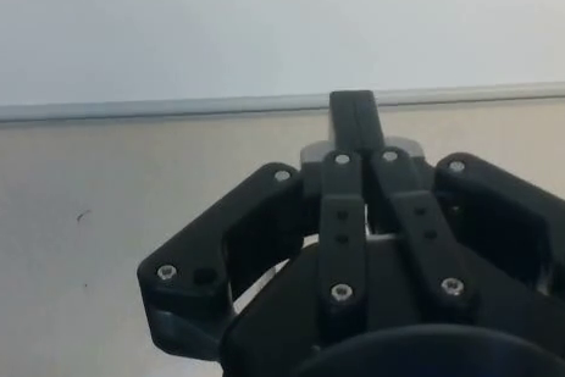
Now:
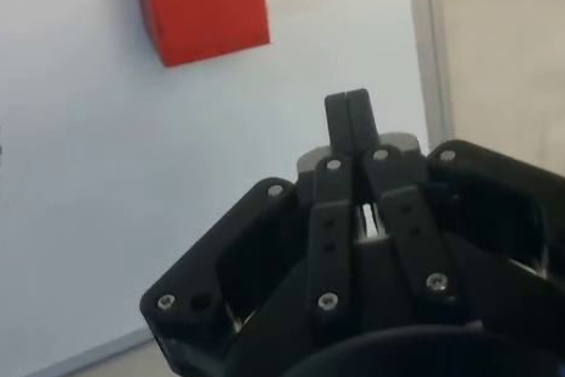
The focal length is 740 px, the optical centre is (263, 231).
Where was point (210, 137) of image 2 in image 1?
out of view
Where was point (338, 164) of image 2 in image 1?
moved
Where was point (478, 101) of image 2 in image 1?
out of view
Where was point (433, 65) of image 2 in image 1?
out of view
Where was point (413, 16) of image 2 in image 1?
out of view
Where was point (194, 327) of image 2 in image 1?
moved
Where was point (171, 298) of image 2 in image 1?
moved
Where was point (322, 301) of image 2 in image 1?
moved
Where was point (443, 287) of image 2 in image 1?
moved
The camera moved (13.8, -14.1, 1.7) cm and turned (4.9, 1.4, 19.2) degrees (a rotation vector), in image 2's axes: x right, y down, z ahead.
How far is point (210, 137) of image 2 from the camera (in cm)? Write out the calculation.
In image 1: out of view, so can't triangulate
Estimated depth ≈ 40.9 cm
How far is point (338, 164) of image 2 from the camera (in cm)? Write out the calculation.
In image 1: it moved, so can't triangulate
Estimated depth ≈ 18.5 cm
